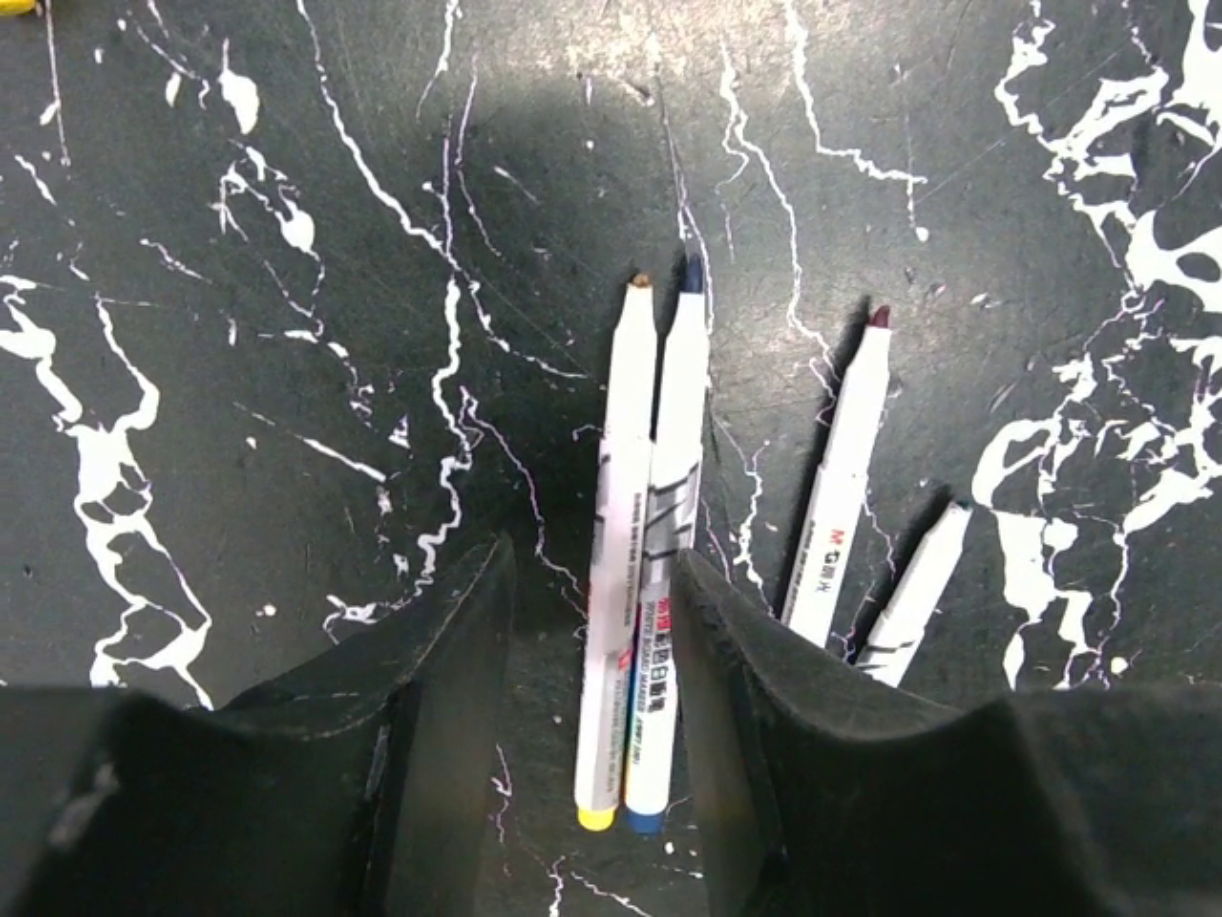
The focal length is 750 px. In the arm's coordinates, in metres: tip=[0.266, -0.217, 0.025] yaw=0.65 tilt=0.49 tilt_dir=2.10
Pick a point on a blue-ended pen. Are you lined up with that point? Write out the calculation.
Blue-ended pen: at (669, 480)
Where the gripper would land: (587, 550)
Error right in the image ≈ 0.015 m
Error up in the image ≈ 0.015 m
Image right, in the arm's axes = (cos(yaw), sin(yaw)) = (cos(0.65), sin(0.65)) = (0.796, 0.605)
Image up, in the arm's axes = (-sin(yaw), cos(yaw)) = (-0.605, 0.796)
Move = error right * image right + error up * image up = 0.015 * (0.796, 0.605) + 0.015 * (-0.605, 0.796) = (0.003, 0.021) m
Goal = tip + move = (0.266, -0.217) + (0.003, 0.021) = (0.269, -0.196) m
Length of the move = sqrt(0.003^2 + 0.021^2) = 0.021 m
Lined up (within 0.02 m)? 0.021 >= 0.02, so no
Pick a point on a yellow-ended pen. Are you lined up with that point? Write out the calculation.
Yellow-ended pen: at (615, 514)
Where the gripper would land: (587, 550)
Error right in the image ≈ 0.005 m
Error up in the image ≈ 0.009 m
Image right, in the arm's axes = (cos(yaw), sin(yaw)) = (cos(0.65), sin(0.65)) = (0.796, 0.605)
Image up, in the arm's axes = (-sin(yaw), cos(yaw)) = (-0.605, 0.796)
Move = error right * image right + error up * image up = 0.005 * (0.796, 0.605) + 0.009 * (-0.605, 0.796) = (-0.001, 0.010) m
Goal = tip + move = (0.266, -0.217) + (-0.001, 0.010) = (0.265, -0.207) m
Length of the move = sqrt((-0.001)^2 + 0.010^2) = 0.010 m
Lined up (within 0.02 m)? 0.010 < 0.02, so yes
